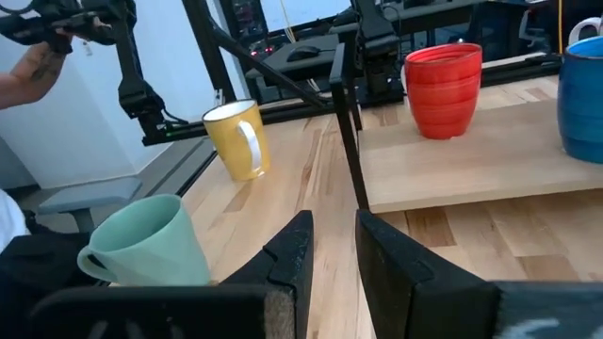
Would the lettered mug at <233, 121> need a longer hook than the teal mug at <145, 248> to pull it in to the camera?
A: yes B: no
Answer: A: yes
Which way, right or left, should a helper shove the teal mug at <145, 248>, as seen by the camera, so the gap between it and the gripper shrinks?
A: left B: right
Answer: B: right
